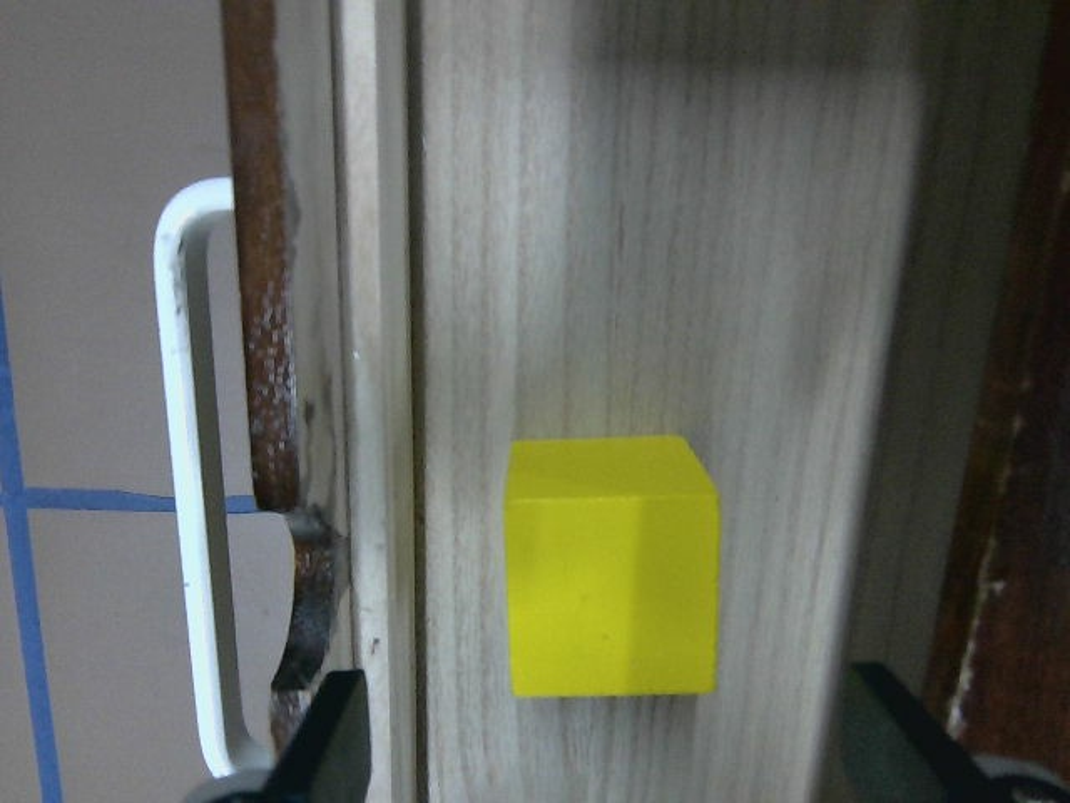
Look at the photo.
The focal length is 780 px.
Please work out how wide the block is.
Around 0.049 meters

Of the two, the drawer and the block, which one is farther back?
The drawer

